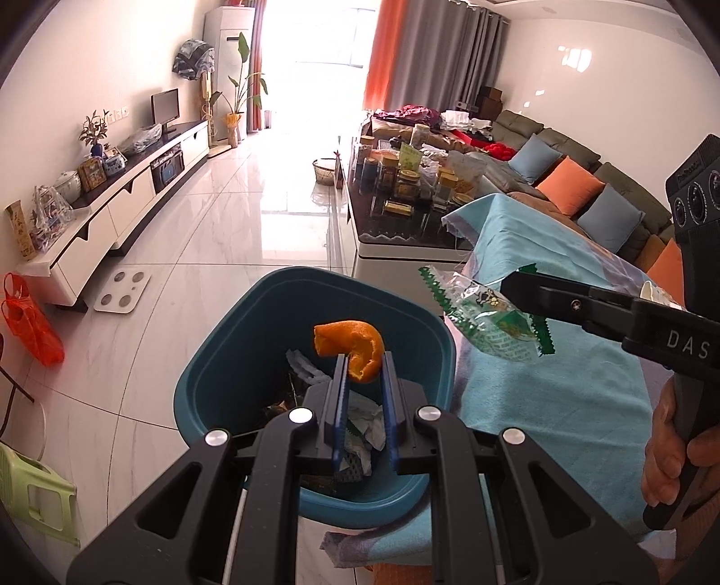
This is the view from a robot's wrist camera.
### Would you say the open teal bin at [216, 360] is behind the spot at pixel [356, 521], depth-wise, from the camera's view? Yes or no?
yes

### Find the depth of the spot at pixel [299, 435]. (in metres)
0.072 m

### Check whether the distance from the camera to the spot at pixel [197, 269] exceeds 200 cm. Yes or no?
no

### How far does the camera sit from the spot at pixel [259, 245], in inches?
55.0 in

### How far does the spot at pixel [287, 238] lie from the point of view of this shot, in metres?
1.482 m

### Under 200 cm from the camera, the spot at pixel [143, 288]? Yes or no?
yes

